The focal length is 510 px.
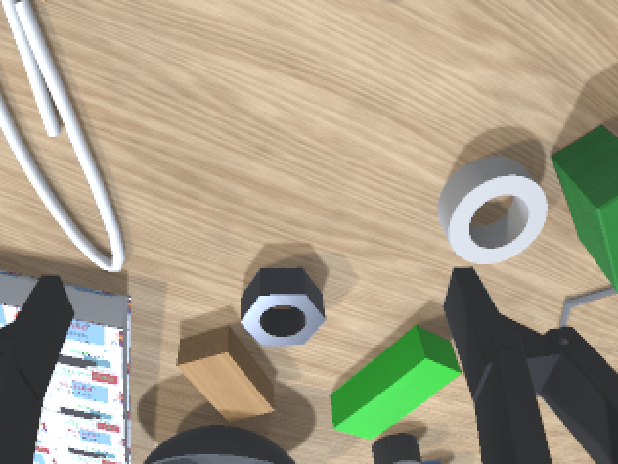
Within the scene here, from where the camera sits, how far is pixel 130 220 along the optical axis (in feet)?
0.783

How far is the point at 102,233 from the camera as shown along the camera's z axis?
0.242m

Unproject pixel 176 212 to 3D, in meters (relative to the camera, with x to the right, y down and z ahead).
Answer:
(-0.064, -0.009, 0.238)

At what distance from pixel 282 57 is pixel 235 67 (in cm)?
2.0

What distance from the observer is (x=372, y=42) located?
0.641ft

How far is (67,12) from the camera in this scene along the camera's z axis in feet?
0.576

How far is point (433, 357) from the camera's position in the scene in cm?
28.3

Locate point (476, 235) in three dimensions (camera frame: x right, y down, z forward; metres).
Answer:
(0.085, 0.002, 0.249)

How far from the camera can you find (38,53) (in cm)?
17.8

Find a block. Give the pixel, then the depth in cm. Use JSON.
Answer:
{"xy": [225, 374], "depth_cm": 28.3}

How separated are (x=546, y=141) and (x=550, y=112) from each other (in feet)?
0.053

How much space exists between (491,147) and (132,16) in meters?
0.172

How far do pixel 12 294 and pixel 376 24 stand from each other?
0.231 metres

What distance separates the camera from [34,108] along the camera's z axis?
19.9 centimetres

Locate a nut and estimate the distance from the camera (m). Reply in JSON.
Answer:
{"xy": [282, 320], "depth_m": 0.276}

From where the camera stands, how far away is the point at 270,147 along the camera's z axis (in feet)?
0.726
